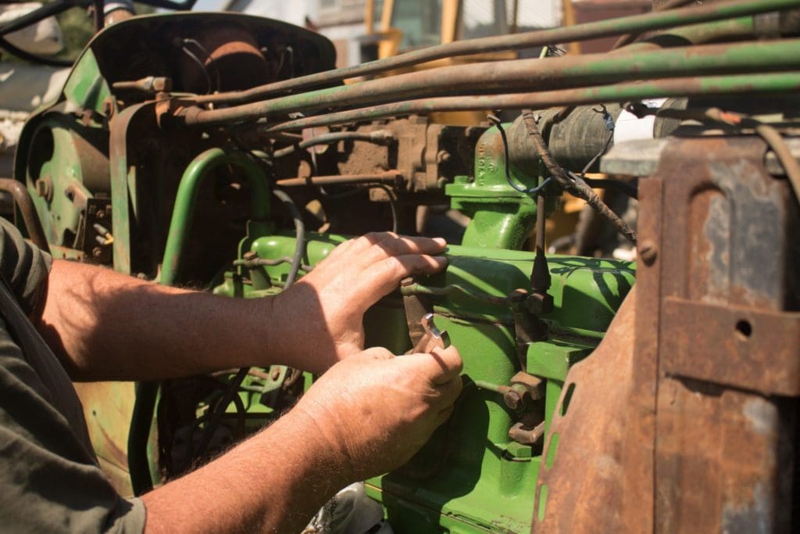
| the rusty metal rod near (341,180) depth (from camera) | 5 feet |
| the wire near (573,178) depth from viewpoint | 4 feet |
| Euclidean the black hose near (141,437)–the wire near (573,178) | 2 feet |
